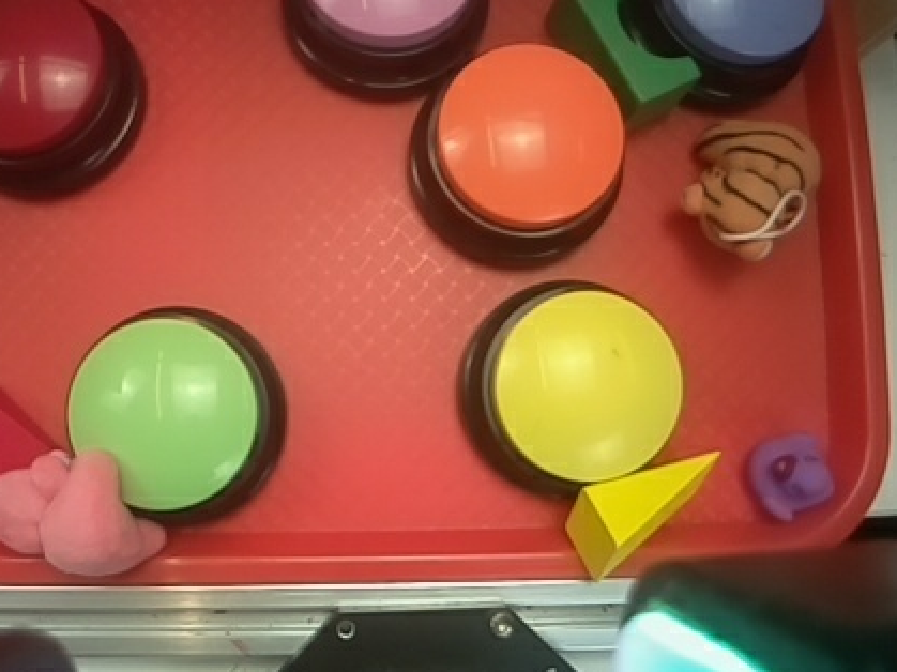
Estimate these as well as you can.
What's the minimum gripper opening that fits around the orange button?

7.6 cm

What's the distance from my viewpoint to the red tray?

29.5 cm

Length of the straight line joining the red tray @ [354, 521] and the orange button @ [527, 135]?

16.6 cm

